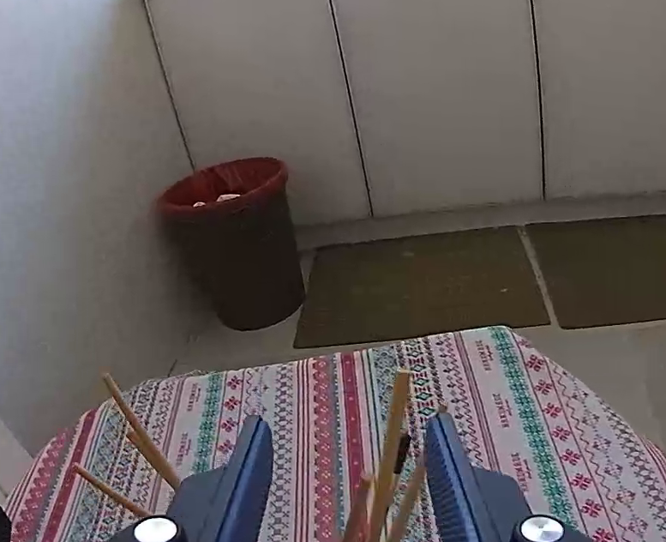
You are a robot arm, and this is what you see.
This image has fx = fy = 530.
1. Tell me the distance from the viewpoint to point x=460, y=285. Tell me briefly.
Measured from the camera, point x=460, y=285 is 1.072 m away.
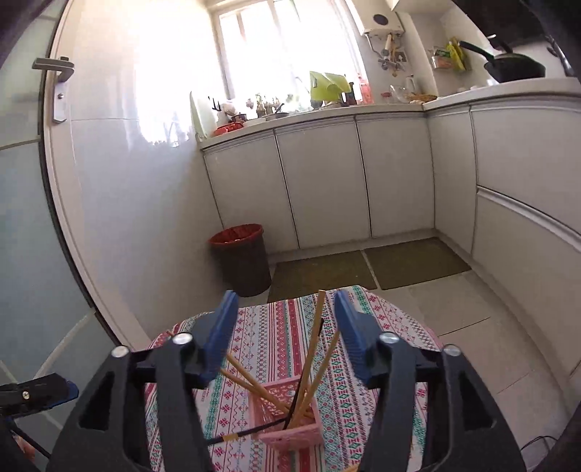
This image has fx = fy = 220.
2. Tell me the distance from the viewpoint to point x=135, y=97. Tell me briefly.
Measured from the camera, point x=135, y=97 is 0.548 m away.
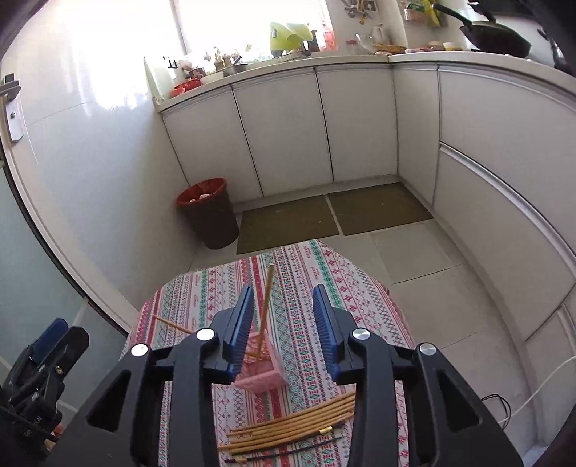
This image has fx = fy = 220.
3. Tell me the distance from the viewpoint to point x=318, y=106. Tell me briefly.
Measured from the camera, point x=318, y=106 is 0.948 m away.
